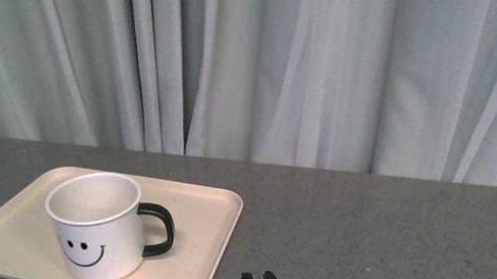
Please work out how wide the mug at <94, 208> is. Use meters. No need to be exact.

0.10 meters.

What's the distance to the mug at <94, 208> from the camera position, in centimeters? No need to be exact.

46 centimeters.

